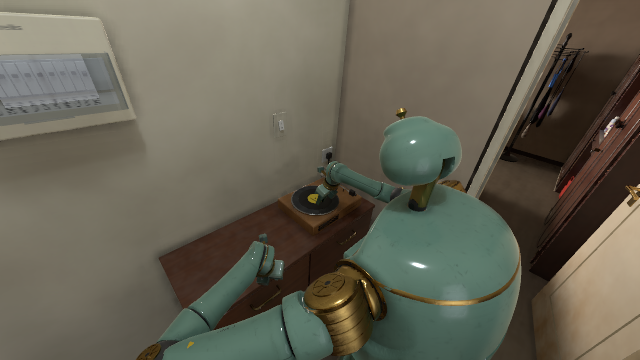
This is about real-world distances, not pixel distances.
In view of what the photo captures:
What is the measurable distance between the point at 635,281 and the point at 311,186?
146.0cm

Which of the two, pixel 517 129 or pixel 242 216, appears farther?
pixel 517 129

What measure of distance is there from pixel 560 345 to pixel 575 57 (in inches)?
134.98

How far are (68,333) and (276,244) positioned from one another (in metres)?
0.790

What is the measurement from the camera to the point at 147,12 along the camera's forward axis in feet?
2.152

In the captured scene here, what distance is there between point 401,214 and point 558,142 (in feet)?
15.272

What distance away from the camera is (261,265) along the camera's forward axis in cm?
61.4

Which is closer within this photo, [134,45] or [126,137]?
[134,45]

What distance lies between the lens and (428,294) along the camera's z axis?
0.366 metres

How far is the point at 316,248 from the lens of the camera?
1.071m

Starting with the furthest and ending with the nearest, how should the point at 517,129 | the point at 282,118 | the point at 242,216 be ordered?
1. the point at 517,129
2. the point at 242,216
3. the point at 282,118

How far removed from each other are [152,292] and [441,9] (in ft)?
5.305

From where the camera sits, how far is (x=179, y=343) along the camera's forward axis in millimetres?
398

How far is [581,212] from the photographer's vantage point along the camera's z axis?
161.5 cm

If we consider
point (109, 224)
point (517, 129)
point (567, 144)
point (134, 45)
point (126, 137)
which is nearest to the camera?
point (134, 45)

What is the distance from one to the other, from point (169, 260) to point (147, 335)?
472 millimetres

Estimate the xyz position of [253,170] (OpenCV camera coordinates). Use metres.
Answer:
(-0.316, -0.045, 1.137)

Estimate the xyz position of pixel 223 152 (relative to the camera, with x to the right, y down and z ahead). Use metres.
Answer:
(-0.399, -0.114, 0.990)

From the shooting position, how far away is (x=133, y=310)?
100.7cm

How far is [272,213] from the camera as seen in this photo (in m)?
1.230

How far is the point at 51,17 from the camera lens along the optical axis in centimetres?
50.4

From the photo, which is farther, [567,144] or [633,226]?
[567,144]

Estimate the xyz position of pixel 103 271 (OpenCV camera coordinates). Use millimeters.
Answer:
(-778, 329, 859)
